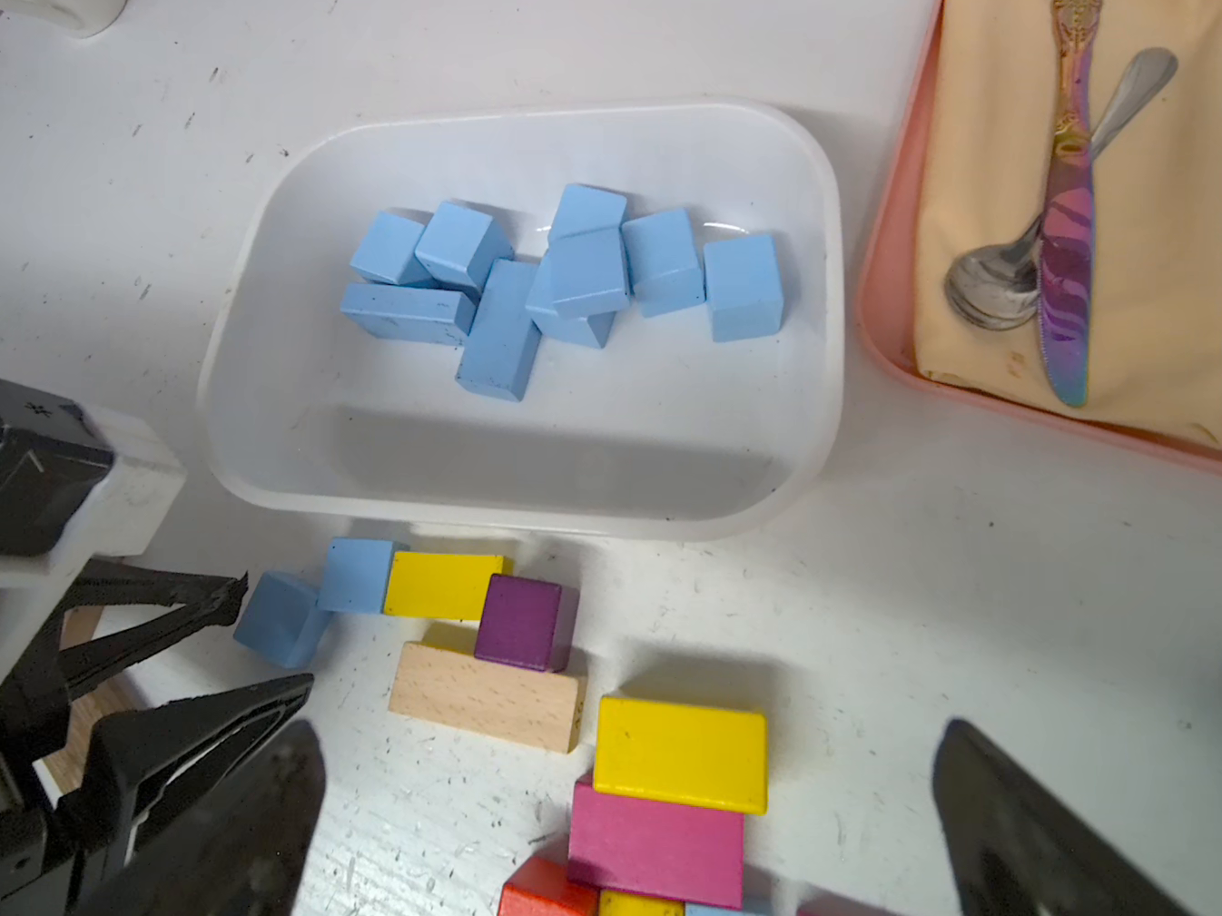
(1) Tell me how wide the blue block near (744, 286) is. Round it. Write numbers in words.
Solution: Three centimetres
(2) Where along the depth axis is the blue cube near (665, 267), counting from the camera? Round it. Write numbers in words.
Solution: Twenty-six centimetres
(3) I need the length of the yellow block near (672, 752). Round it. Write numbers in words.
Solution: Six centimetres
